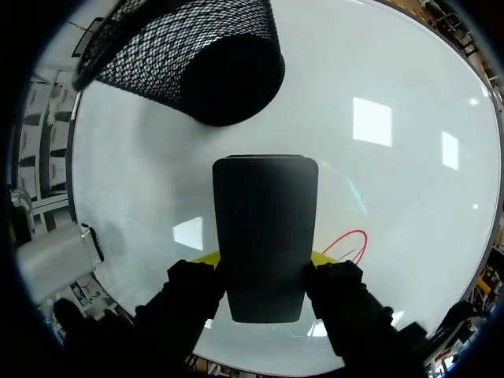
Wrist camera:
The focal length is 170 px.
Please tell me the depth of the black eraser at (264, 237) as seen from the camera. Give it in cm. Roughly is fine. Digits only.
8
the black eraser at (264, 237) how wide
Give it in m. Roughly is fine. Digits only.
0.05
